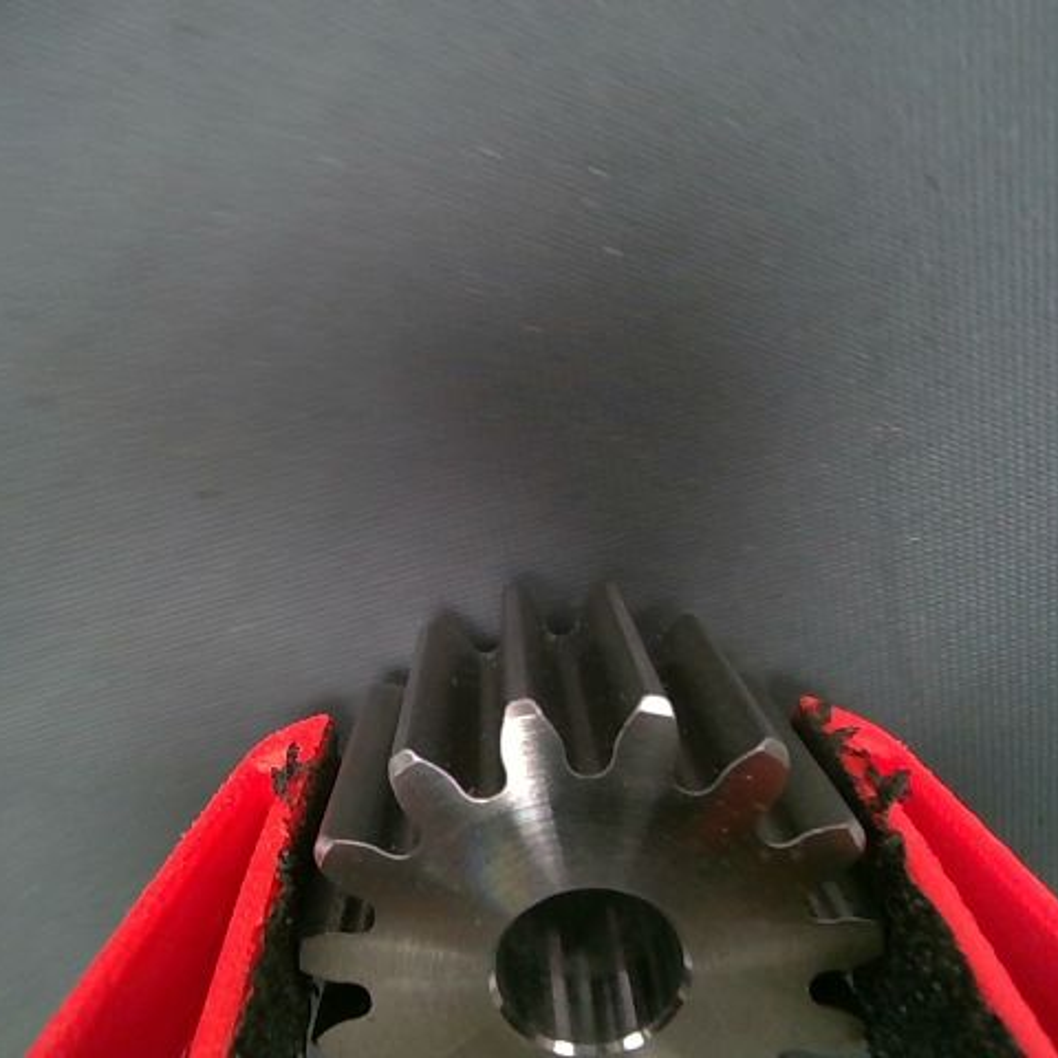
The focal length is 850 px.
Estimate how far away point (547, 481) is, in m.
0.095
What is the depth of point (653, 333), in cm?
9.2
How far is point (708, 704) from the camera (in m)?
0.079
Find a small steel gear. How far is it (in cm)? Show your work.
Position in the image: (583, 849)
Edges: (325, 822), (856, 822)
Size in pixels = 856 − 325 = 531 px
Physical size ≈ 4.5 cm
Depth = focal length × physical size ÷ size in pixels = 850 × 4.5 ÷ 531 = 7.2 cm
